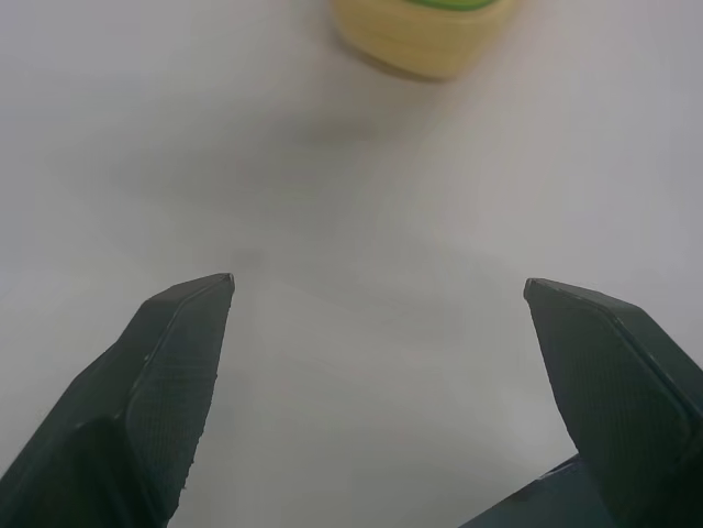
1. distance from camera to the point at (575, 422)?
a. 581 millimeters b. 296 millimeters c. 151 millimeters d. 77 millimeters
d.
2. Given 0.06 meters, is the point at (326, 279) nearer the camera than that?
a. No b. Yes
a.
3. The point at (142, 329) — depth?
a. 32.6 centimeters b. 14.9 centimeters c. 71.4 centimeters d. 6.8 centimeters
d.
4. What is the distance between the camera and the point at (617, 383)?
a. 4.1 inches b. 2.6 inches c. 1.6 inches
b.
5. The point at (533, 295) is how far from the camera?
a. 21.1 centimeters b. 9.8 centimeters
b.
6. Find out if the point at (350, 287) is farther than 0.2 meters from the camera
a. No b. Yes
a.
